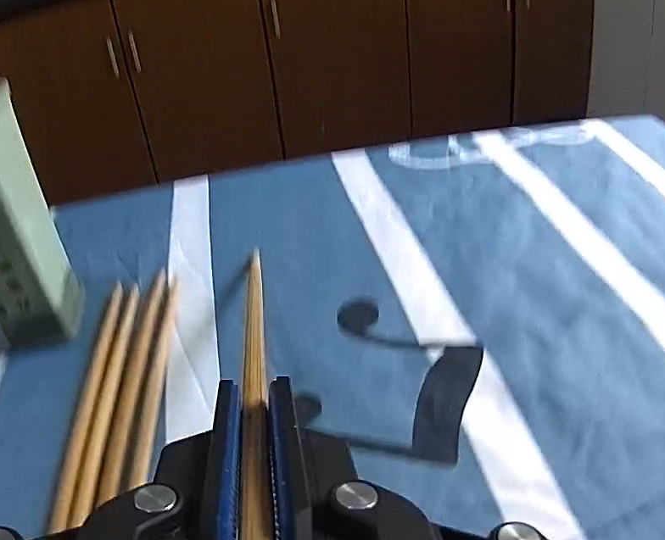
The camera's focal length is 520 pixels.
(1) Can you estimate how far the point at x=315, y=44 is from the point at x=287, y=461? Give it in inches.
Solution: 56.5 inches.
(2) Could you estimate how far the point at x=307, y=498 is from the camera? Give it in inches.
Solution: 3.2 inches.
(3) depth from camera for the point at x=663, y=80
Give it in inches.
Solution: 53.1 inches.
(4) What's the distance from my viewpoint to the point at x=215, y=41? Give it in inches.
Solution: 50.3 inches.
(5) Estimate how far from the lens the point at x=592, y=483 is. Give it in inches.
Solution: 7.6 inches.
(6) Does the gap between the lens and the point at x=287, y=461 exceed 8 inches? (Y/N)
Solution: N.
